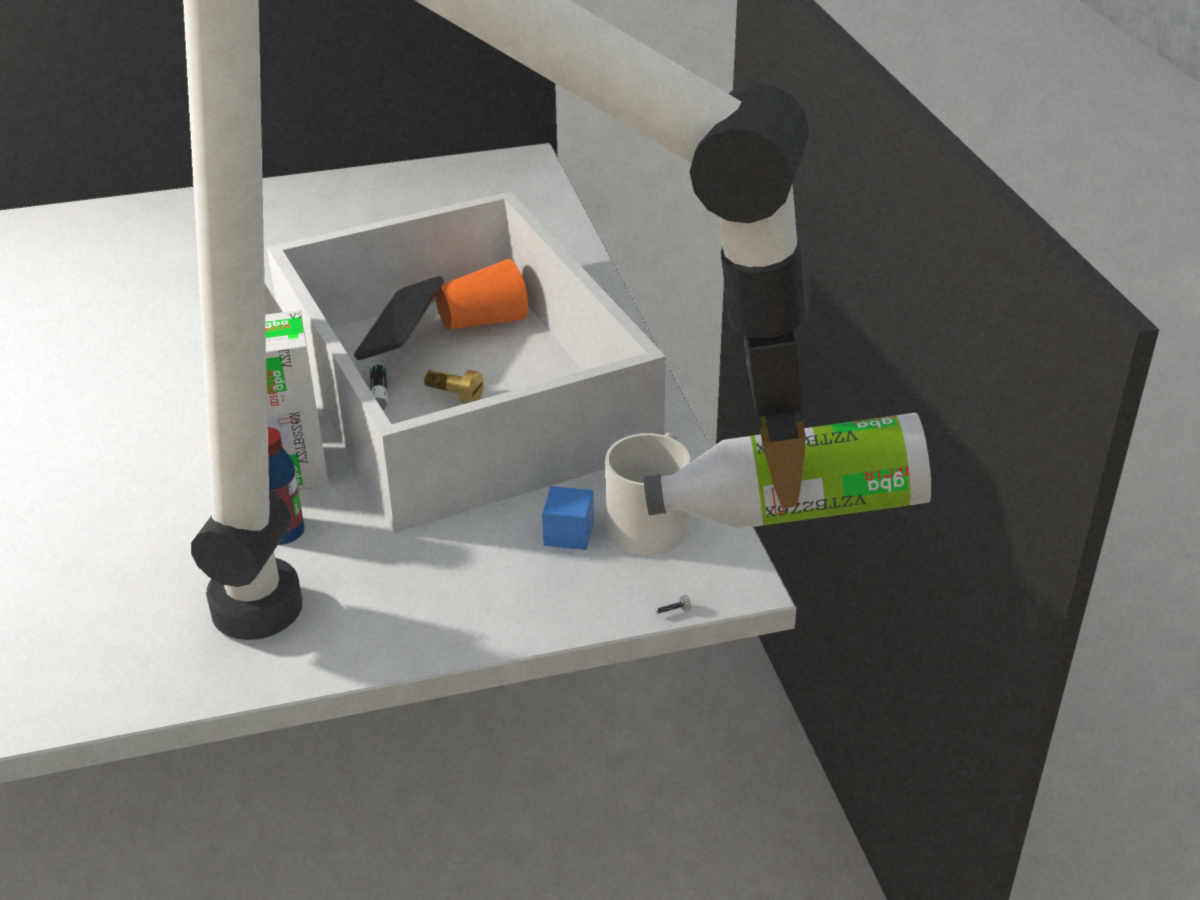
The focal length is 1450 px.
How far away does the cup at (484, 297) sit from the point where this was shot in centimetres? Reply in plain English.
Looks like 168 cm.
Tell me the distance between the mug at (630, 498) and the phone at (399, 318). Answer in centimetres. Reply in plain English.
About 42 cm apart.
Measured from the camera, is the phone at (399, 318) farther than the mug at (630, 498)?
yep
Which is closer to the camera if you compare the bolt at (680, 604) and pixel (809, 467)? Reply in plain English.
Pixel (809, 467) is in front.
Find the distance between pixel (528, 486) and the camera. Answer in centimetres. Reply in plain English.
I'd estimate 148 cm.
